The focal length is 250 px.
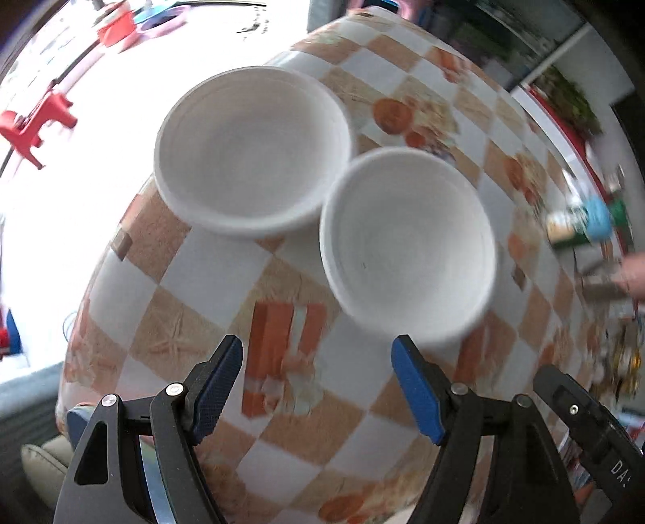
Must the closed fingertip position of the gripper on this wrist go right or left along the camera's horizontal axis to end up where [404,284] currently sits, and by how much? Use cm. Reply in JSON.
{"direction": "right", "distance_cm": 6.7}

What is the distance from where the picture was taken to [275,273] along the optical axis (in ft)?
0.59

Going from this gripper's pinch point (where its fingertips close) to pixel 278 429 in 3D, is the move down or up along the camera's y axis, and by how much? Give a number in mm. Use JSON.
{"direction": "down", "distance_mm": 87}

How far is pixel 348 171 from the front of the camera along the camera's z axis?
14.7 centimetres

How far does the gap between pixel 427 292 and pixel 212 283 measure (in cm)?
16.2

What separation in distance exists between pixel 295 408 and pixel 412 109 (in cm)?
30.3

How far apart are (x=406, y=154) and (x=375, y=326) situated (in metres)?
0.12

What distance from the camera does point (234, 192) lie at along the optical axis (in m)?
0.18

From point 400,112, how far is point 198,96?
0.19 m

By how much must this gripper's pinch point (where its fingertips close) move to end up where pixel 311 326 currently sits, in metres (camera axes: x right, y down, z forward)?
(-0.005, 0.003, 0.050)

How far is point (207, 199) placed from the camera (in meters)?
0.17

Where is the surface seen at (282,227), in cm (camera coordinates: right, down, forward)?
(-2.2, -2.9, 15.2)

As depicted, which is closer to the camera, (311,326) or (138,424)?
(138,424)

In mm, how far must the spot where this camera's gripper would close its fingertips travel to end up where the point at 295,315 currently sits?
52

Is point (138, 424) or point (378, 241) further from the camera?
point (378, 241)

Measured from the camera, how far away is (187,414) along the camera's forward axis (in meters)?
0.06

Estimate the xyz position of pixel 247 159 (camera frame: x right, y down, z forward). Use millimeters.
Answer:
(-57, -92, 180)

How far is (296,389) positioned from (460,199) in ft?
0.63

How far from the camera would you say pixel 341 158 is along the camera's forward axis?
16.5cm

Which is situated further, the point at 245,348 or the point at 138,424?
the point at 245,348

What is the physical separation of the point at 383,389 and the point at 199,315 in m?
0.15

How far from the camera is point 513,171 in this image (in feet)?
0.74

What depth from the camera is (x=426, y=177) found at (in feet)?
0.54

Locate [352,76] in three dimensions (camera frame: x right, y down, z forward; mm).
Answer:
(37, -210, 202)

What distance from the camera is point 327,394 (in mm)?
177
